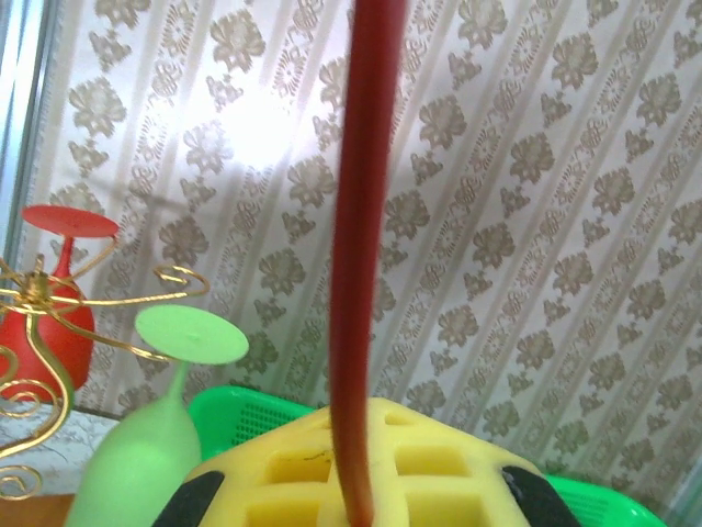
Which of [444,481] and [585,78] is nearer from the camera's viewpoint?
[444,481]

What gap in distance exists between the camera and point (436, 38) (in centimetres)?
54.9

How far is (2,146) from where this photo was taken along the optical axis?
0.501 metres

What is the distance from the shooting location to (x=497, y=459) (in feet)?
0.217

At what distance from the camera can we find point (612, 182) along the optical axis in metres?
0.624

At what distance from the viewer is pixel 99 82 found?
526mm

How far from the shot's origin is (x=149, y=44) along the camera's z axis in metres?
0.520

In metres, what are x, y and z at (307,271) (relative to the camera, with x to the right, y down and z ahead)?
(-0.068, 0.011, 0.620)

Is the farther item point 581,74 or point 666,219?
point 666,219

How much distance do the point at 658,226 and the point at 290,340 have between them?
0.591 meters

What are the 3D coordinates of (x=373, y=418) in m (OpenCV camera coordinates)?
(0.004, 0.029, 0.080)

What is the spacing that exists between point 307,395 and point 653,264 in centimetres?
58.3

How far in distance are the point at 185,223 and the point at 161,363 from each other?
220 mm

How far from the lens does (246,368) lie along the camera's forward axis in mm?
652

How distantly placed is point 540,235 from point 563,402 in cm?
30.2

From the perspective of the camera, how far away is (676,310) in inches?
27.30

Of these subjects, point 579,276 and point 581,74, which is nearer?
point 581,74
